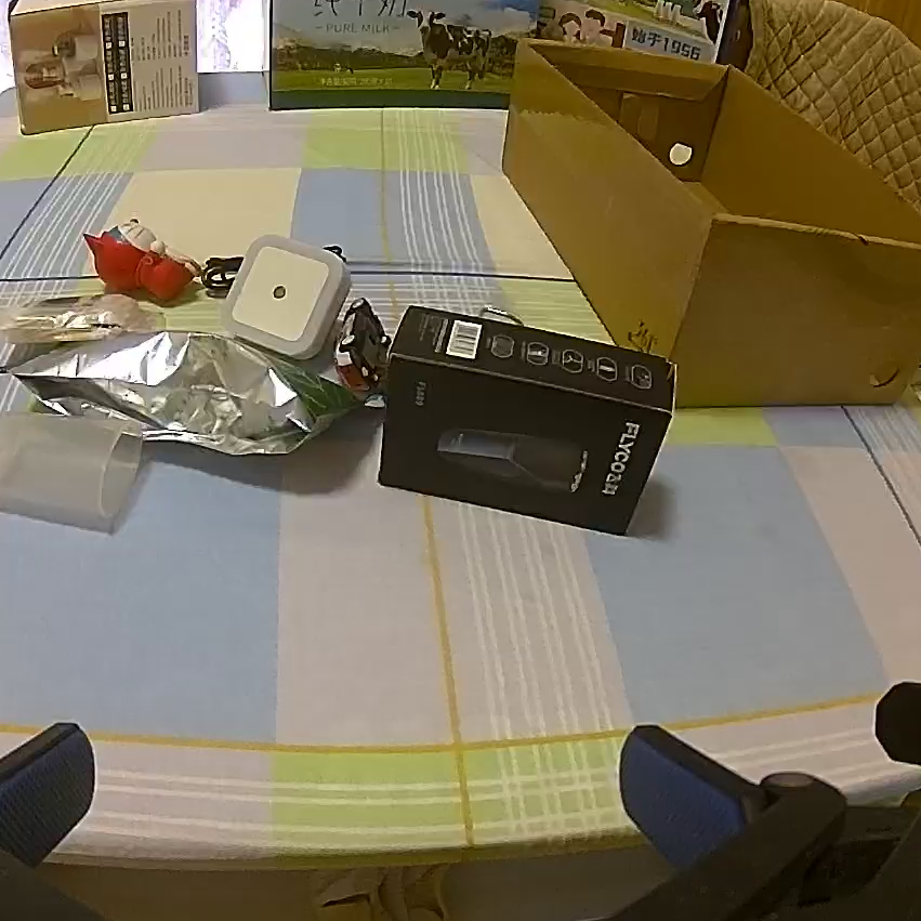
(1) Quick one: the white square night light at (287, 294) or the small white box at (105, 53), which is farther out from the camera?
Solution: It would be the small white box.
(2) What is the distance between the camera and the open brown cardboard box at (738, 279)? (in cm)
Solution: 38.2 cm, roughly.
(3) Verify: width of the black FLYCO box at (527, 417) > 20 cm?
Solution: no
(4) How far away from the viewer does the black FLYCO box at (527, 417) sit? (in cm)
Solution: Around 34.3 cm.
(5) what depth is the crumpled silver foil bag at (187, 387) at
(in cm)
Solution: Approximately 38.4 cm.
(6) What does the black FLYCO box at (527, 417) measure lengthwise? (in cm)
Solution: Around 12.6 cm, longest side.
